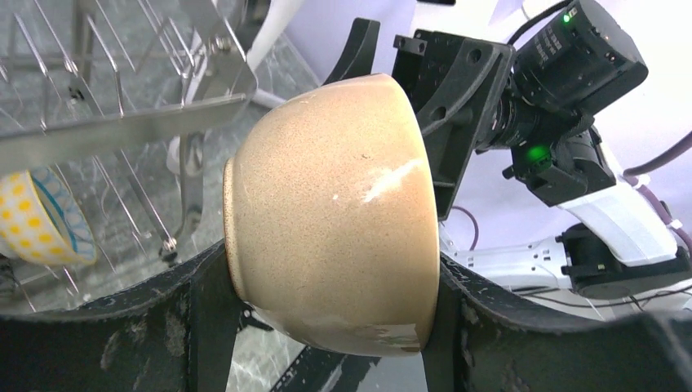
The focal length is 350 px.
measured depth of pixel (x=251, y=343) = 51 cm.
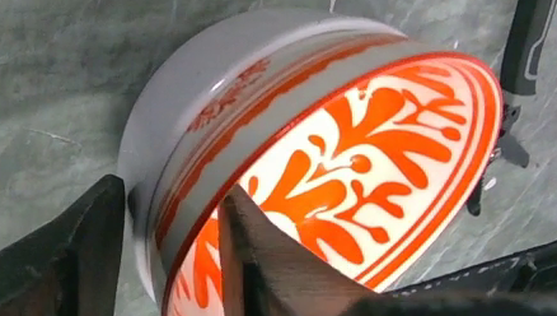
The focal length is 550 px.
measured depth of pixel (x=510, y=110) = 31 cm.
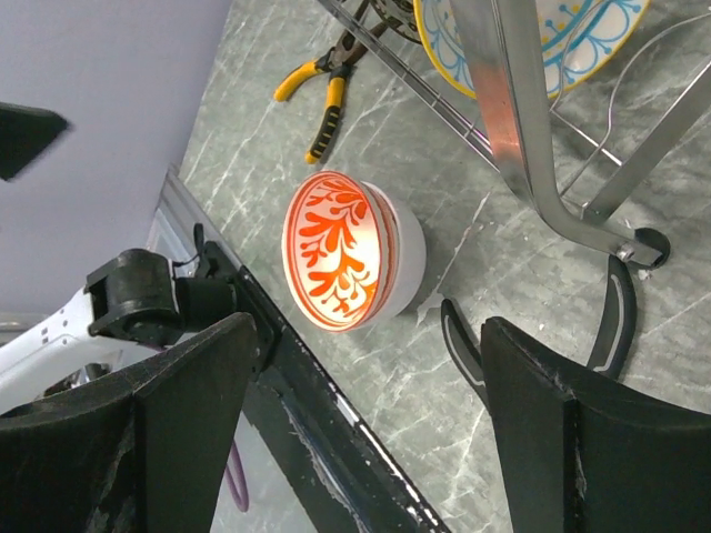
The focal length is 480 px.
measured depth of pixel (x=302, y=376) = 48 cm.
